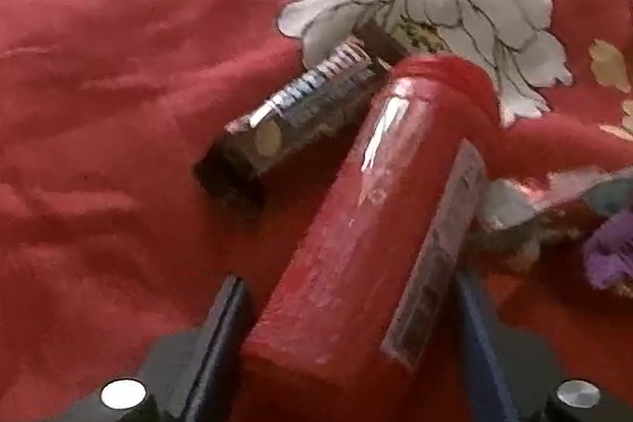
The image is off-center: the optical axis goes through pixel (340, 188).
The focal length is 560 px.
**Estimate the offset from the camera to the red bottle in centimetres, expressed along x right, y forward, z up.**
[0.7, 11.0, -1.3]

**quick one: x, y, z of the dark snack wrapper from the camera in centimetres? axes x right, y forward, z up.**
[-1.2, 13.8, 1.0]

